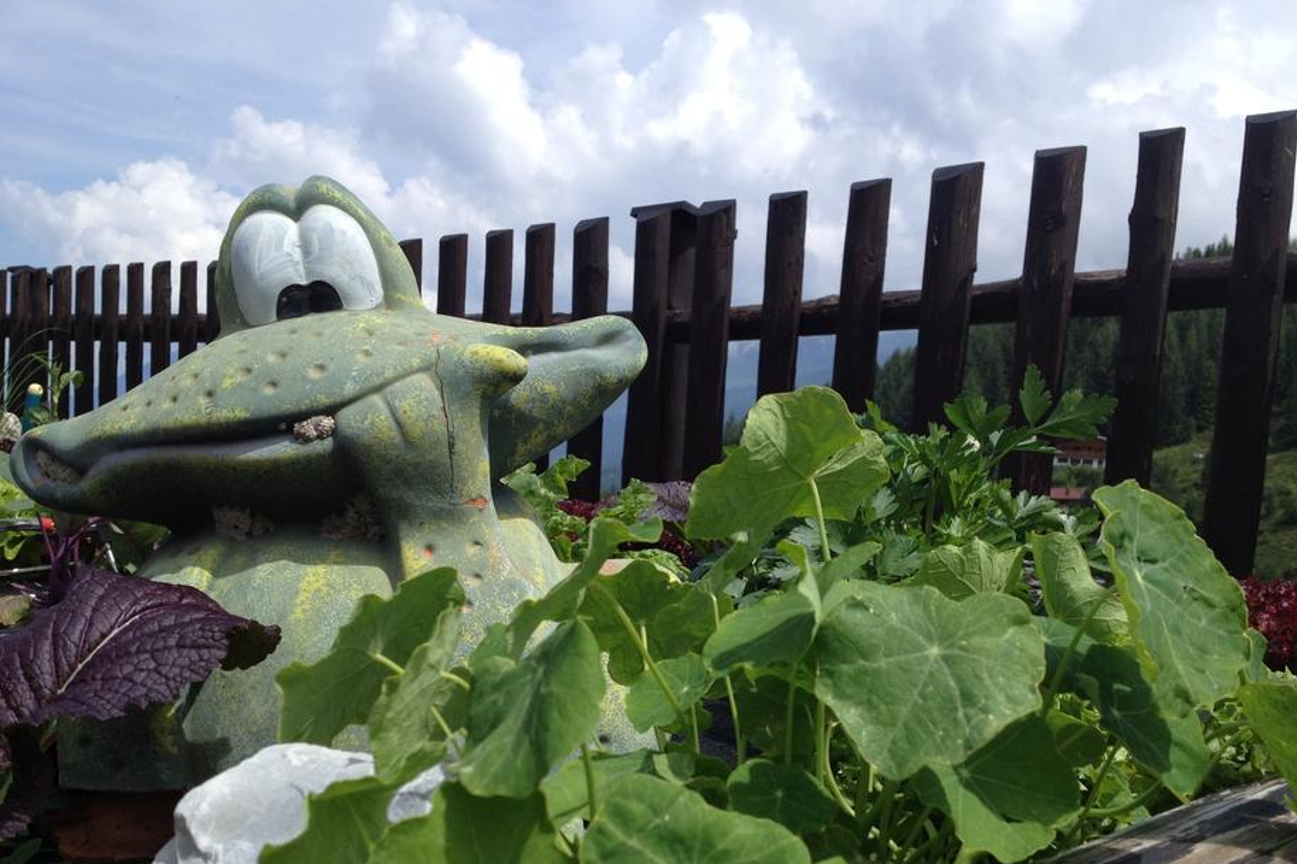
- how far away is the green crocodile statue from the camera in this shot
A rough figure will do. Reply in plain English.
- It's 1037 mm away.
- If I drew a straight line from the surface at column 304, row 694 to the green crocodile statue @ column 319, row 461, how long would it be? A rough figure will do. Reply in plain English.
- It comes to 365 mm.
- I'm trying to tell which is farther from the camera, the surface at column 283, row 762 or the surface at column 547, row 344. Reply in plain English.
- I'd go with the surface at column 547, row 344.
- In this picture, how far from the camera is the surface at column 304, row 694? A rough figure will do. Reply in plain English.
- Its depth is about 700 mm.
